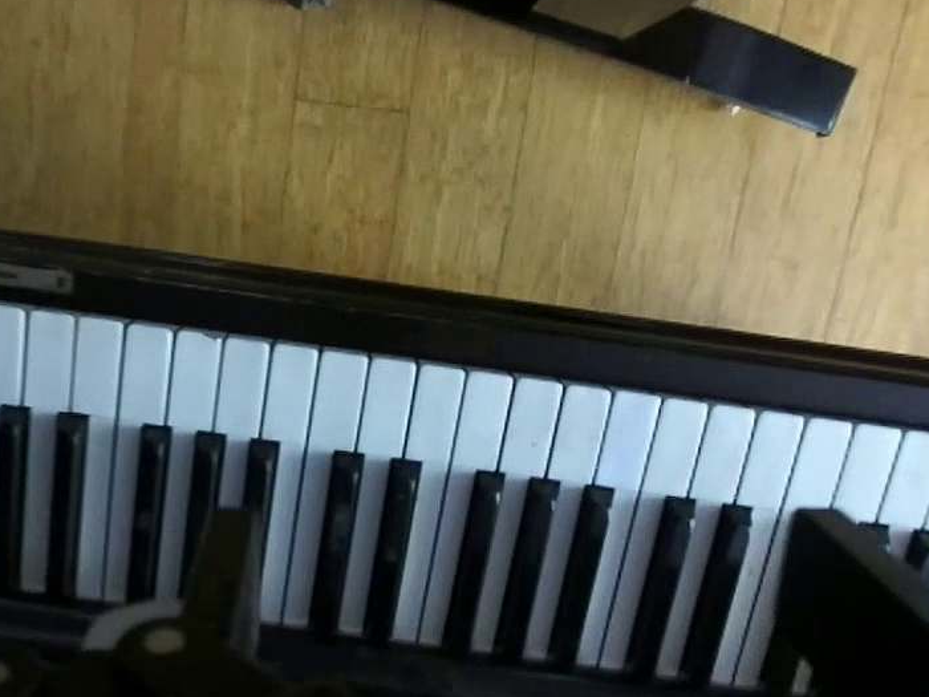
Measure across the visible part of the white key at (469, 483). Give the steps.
Real size ≈ 14.3 cm
Edge pixels: (437, 644), (491, 373)
Size in the image = sqrt((491 - 437)^2 + (644 - 373)^2) = 276 px
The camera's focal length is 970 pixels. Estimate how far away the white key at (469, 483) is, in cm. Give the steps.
Depth = focal length * real size / size in the image = 970 * 14.3 / 276 = 50.3 cm
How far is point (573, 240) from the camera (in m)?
1.169
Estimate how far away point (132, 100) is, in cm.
115.1
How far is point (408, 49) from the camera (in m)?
1.121
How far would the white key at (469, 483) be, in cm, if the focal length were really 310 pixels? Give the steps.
Depth = focal length * real size / size in the image = 310 * 14.3 / 276 = 16.1 cm
